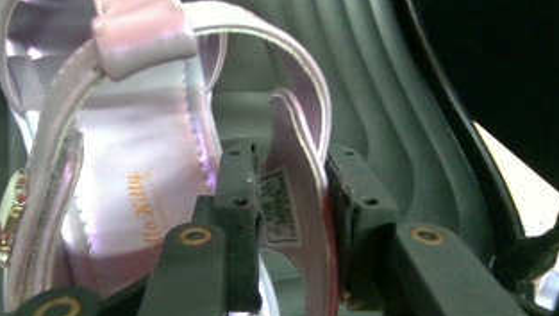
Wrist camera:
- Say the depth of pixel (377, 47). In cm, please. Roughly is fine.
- About 20 centimetres
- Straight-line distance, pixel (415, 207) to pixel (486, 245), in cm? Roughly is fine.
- About 4 centimetres
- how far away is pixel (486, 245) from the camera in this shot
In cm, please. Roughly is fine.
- About 19 centimetres
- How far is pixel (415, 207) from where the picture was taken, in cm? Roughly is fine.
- About 18 centimetres
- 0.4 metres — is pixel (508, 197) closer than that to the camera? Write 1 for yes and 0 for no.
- 1
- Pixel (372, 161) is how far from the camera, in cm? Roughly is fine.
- About 18 centimetres
